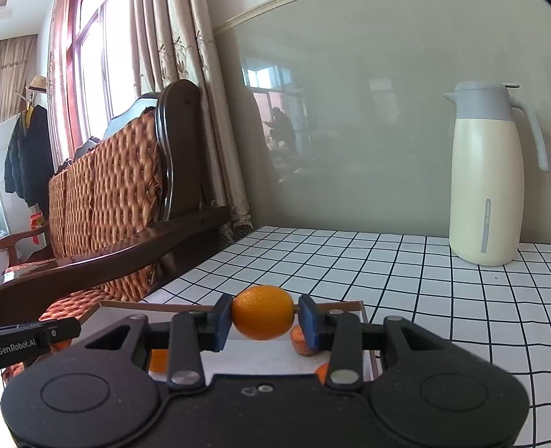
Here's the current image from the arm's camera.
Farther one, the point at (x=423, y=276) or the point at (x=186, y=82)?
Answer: the point at (x=186, y=82)
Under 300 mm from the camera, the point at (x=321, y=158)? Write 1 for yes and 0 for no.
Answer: 0
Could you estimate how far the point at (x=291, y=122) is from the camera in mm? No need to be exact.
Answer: 576 mm
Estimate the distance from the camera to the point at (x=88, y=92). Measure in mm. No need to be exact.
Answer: 1286 mm
